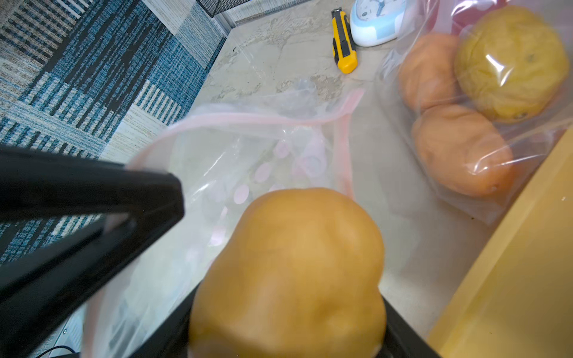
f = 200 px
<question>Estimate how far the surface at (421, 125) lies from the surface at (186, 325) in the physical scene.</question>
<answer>24.2 cm.</answer>
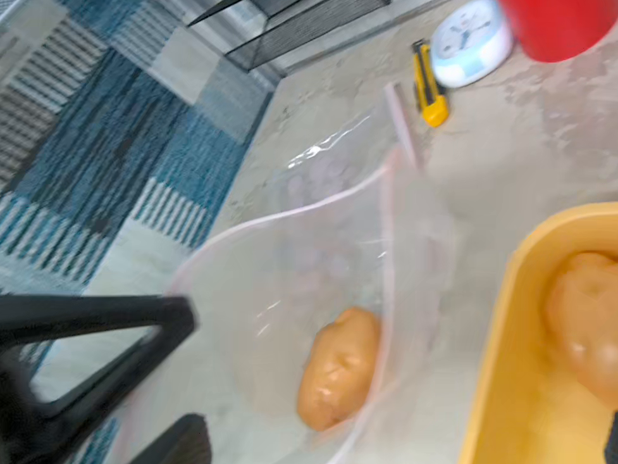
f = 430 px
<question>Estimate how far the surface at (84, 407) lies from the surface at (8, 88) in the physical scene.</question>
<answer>61.0 cm.</answer>
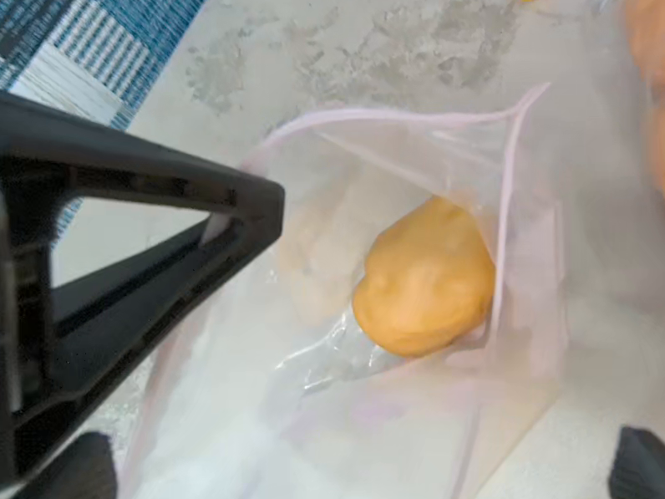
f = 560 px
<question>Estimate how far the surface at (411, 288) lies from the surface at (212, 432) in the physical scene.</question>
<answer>19.3 cm.</answer>
